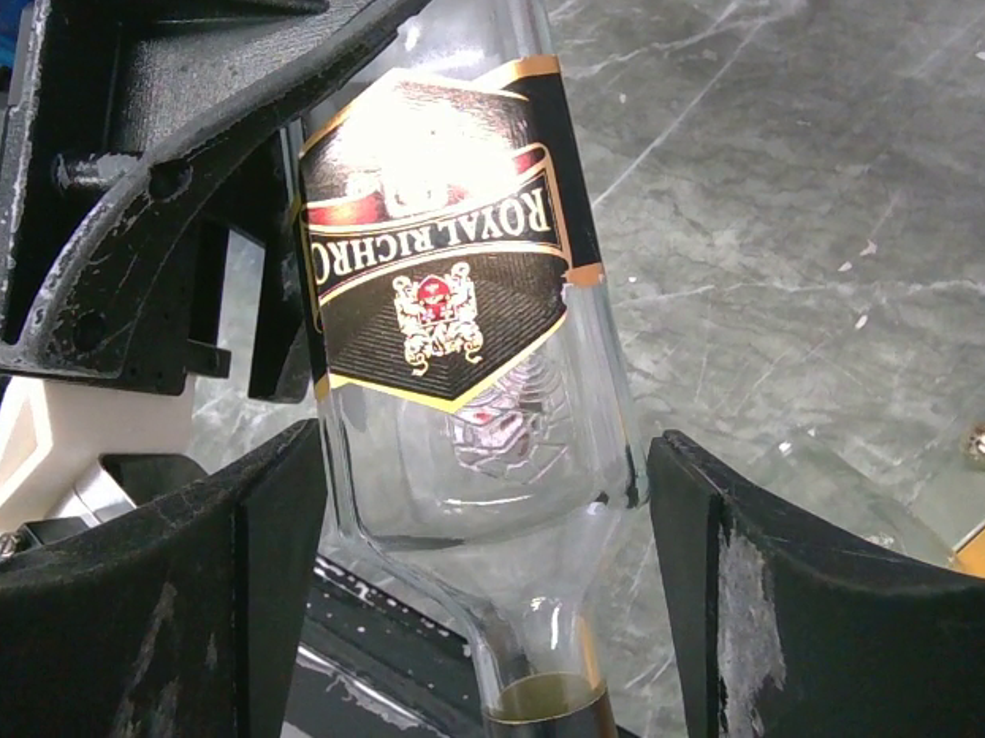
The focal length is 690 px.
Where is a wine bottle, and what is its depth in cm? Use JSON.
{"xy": [486, 475], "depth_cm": 13.8}
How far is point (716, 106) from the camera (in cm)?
39.6
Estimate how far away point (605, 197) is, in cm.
41.2
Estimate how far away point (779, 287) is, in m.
0.390
